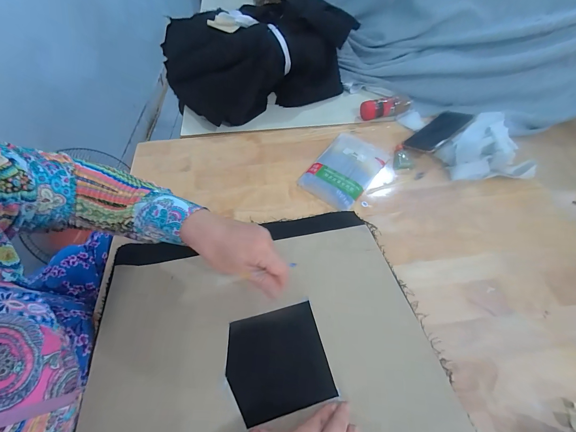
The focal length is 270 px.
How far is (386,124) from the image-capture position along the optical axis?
2.026ft

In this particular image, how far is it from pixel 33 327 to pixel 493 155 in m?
0.69

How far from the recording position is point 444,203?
49.1 cm

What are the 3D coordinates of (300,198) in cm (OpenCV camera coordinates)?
(2.3, -3.3, 50.0)

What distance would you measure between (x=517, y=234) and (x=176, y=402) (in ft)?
1.89

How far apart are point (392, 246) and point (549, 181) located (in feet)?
1.18

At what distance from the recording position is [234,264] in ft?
0.95

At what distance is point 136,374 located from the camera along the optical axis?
321 millimetres

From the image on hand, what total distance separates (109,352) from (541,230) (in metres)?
0.69

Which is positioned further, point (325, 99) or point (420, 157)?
point (325, 99)

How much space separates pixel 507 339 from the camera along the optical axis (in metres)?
0.37

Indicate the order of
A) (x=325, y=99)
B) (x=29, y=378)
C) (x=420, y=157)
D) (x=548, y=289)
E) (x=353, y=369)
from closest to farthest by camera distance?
(x=29, y=378) < (x=353, y=369) < (x=548, y=289) < (x=420, y=157) < (x=325, y=99)

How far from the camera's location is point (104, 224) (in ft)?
1.07

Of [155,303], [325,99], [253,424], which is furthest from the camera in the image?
[325,99]

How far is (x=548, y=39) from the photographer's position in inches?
21.92

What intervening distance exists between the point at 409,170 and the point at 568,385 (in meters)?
0.38

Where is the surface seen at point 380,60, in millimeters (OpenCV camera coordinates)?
(229, -384, 667)

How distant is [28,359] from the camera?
22.0 centimetres

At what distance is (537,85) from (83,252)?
37.90 inches

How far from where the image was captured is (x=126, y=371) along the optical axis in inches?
12.63

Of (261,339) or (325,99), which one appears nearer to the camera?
(261,339)

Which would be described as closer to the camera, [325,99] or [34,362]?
[34,362]

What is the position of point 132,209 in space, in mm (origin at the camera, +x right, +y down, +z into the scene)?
(-177, -7, 306)
